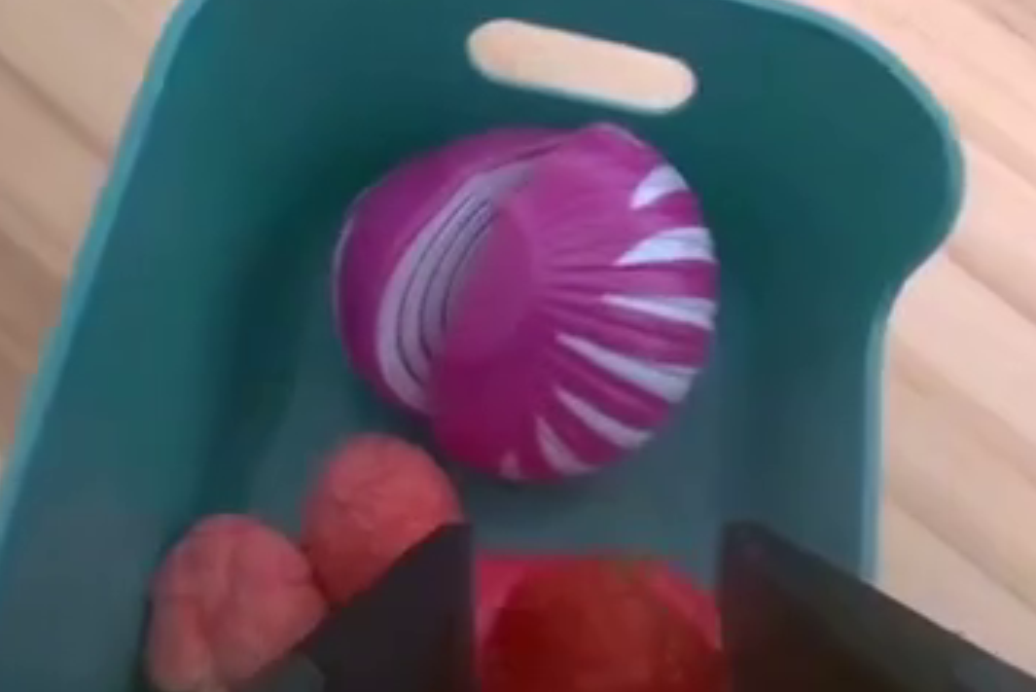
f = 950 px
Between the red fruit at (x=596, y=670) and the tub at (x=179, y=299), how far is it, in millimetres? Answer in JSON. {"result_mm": 79}
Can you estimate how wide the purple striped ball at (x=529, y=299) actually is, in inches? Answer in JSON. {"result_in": 2.2}
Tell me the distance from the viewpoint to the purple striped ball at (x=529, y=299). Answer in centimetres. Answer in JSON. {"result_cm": 12.8}
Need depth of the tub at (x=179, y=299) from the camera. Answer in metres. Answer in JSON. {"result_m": 0.133}
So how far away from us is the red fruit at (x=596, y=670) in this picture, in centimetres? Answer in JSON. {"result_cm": 9.5}
